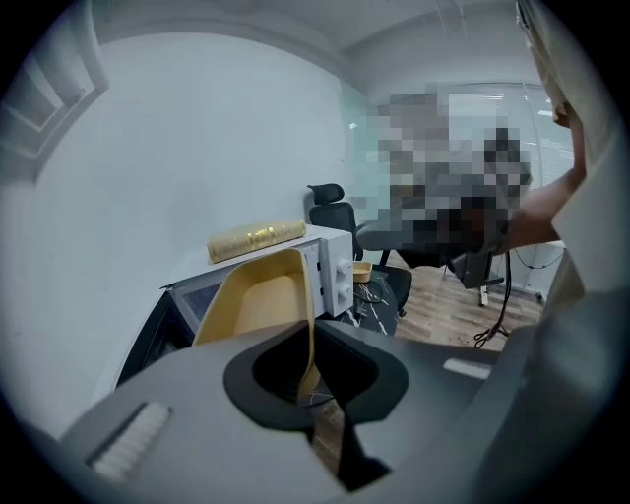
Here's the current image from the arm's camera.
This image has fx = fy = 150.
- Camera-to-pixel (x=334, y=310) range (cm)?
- 40.2 cm
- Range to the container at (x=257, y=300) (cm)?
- 18.3 cm
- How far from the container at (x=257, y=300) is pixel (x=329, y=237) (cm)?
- 21.9 cm
